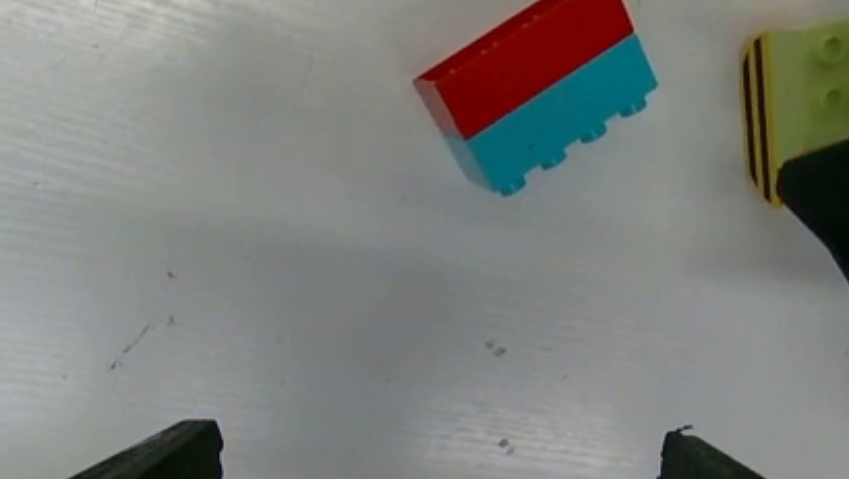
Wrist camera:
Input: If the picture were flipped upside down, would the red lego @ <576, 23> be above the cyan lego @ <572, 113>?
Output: No
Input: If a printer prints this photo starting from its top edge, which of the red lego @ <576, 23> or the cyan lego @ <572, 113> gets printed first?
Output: The red lego
